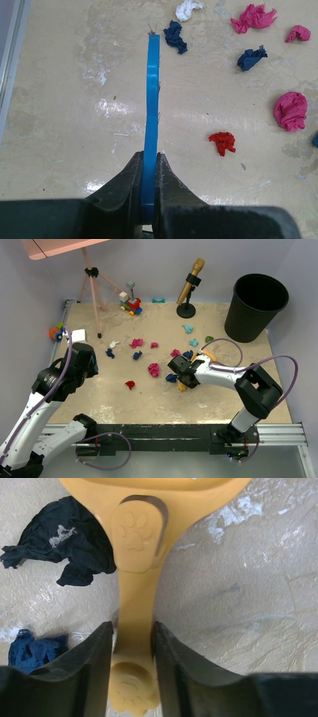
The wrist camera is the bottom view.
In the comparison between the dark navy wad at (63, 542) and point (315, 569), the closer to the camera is the dark navy wad at (63, 542).
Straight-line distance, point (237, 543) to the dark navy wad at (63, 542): 4 inches.
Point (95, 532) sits 5 inches from the camera.
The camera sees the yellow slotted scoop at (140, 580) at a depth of 4 inches.
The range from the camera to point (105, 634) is 5 inches.
